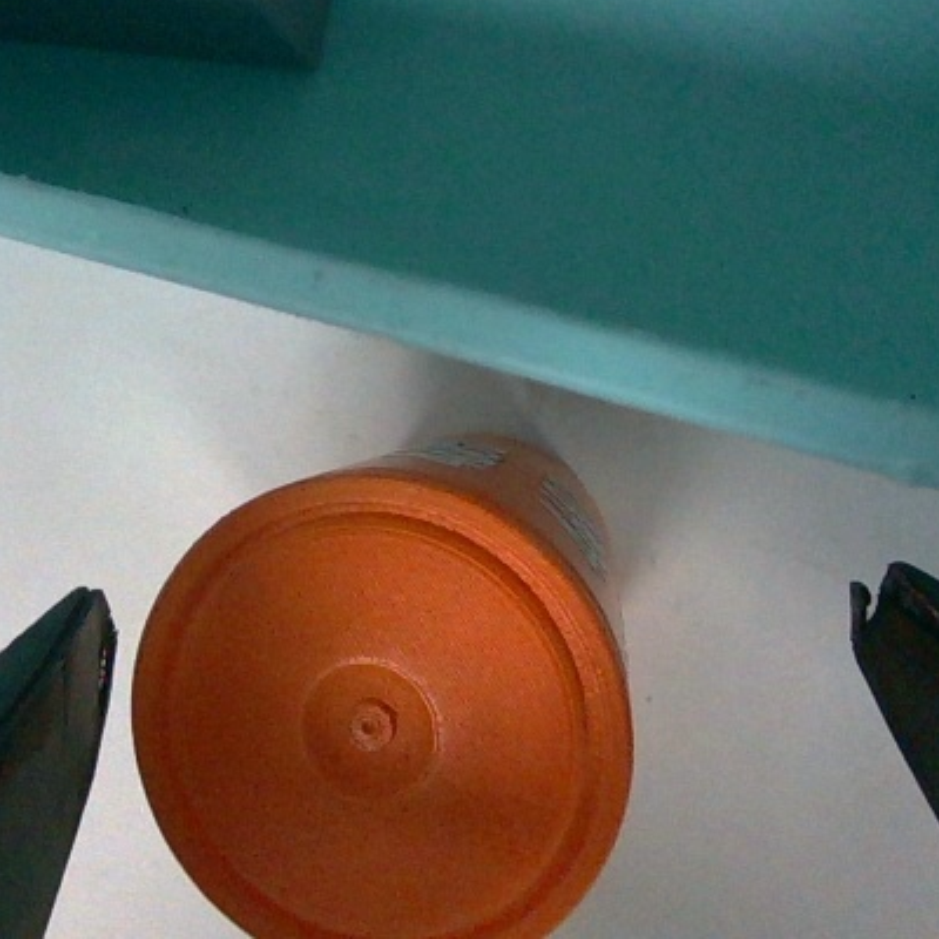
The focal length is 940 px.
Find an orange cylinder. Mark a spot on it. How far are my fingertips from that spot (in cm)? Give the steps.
Where the fingertips would meet: at (446, 596), depth: about 10.0 cm
Orange cylinder: at (383, 714), depth: about 8.5 cm
Forward = object depth - fingertip depth = 8.5 - 10.0 = -1.5 cm
Right of the fingertips: about -0.7 cm
Down from the fingertips: about 0.7 cm
Straight-line distance = sqrt(forward^2 + right^2 + down^2) = sqrt((-1.5)^2 + (-0.7)^2 + 0.7^2) = 1.8 cm
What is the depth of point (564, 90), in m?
0.157
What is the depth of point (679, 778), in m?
0.156
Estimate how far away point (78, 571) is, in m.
0.180
